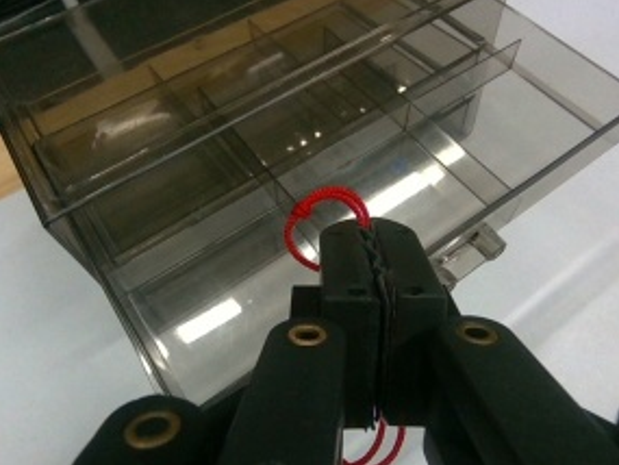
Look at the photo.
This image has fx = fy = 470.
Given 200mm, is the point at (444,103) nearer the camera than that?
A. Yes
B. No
B.
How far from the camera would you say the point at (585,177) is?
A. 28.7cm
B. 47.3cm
A.
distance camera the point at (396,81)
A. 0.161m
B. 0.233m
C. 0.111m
B.
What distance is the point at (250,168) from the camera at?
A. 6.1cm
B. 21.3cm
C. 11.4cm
B.
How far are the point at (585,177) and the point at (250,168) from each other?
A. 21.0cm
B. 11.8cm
A.
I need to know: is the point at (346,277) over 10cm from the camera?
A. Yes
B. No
B.
